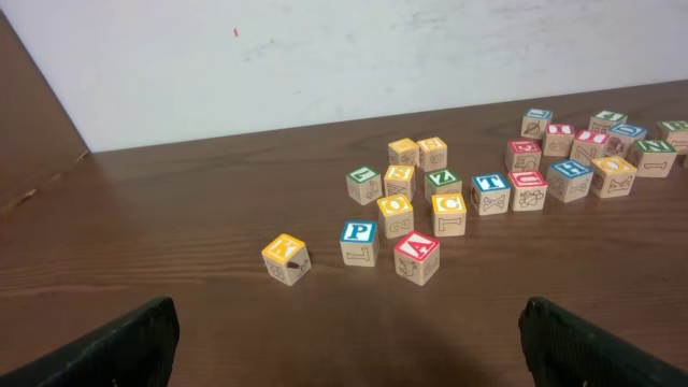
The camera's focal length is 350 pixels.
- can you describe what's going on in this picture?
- a bunch of letter blocks with colourful tops are scattered over a dark brown table, mostly toward the middle and right. there's a plain pale wall behind the table, and two dark gripper fingers poke in at the bottom corners.
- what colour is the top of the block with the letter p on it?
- the top of the p block is blue.
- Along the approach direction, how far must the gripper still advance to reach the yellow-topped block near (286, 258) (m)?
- 0.179 meters
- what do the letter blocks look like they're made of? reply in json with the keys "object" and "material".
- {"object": "letter blocks", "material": "wood"}
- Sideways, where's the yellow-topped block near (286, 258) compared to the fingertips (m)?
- 0.052 meters to the left
